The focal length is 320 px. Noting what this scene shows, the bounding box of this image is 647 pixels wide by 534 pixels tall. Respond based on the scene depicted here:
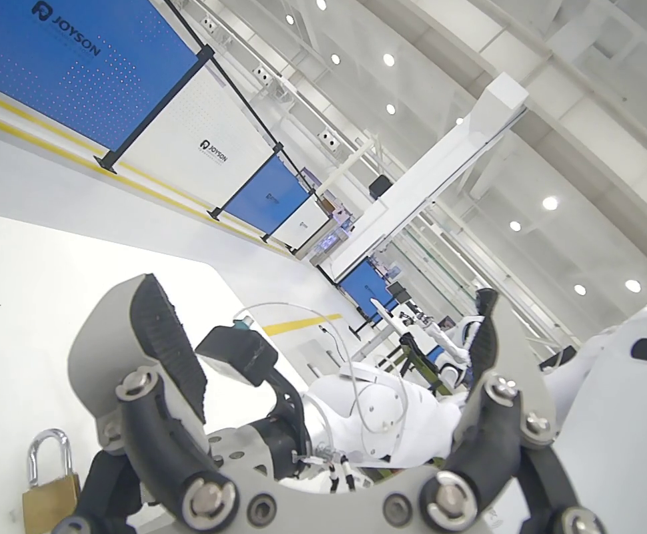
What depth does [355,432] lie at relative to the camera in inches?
13.45

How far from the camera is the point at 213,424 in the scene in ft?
1.560

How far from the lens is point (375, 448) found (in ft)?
1.141

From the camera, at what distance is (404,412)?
0.365 m

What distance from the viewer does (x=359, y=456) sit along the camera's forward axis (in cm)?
34.4

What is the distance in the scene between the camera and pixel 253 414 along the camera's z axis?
56.1 cm

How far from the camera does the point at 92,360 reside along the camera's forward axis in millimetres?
93
